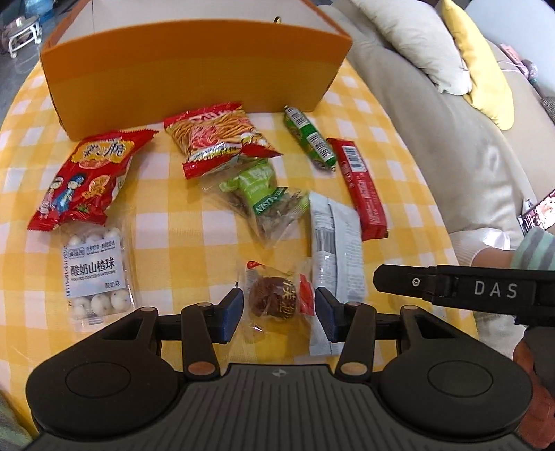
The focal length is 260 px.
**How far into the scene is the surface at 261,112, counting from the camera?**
274 millimetres.

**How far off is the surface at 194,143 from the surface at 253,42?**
105 millimetres.

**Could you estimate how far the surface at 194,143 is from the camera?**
191 millimetres.

